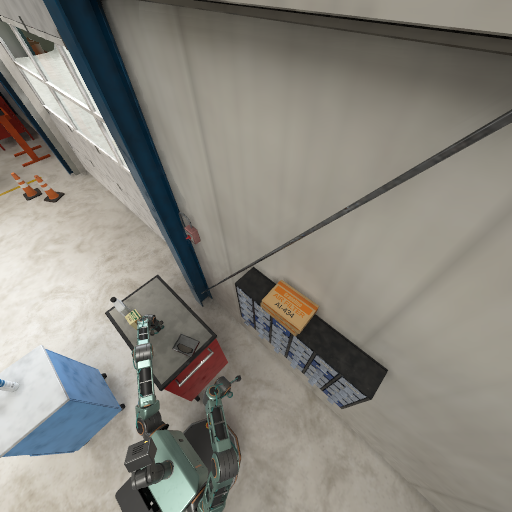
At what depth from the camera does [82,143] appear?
11.703ft

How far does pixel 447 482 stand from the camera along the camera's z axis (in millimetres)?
1456

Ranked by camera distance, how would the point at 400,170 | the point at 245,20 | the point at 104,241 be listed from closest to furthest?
1. the point at 400,170
2. the point at 245,20
3. the point at 104,241

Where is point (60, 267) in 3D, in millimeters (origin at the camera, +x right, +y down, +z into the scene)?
(-2828, 166, 3443)

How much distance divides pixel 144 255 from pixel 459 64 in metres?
3.73

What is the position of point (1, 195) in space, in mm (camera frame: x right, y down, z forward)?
(-4807, -1143, 4496)

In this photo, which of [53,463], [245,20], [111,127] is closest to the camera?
[245,20]

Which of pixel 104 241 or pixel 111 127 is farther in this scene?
pixel 104 241

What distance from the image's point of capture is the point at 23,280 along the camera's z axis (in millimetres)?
3326

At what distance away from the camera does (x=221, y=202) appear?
4.286 ft

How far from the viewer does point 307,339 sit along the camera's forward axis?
1.24m

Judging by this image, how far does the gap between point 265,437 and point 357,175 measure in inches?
96.91

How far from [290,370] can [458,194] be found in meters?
2.42

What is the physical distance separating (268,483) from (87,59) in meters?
3.10

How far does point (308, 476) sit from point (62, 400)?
79.75 inches

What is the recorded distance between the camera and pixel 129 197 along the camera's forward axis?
355.2 centimetres

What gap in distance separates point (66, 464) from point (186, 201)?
2.59 meters

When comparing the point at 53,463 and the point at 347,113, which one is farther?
the point at 53,463

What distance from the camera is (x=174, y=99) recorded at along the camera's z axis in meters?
1.03

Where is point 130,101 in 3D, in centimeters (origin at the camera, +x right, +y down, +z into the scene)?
(-67.8, -83.4, 128.6)

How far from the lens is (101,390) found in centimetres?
218.6

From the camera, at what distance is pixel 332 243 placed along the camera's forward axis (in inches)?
34.80
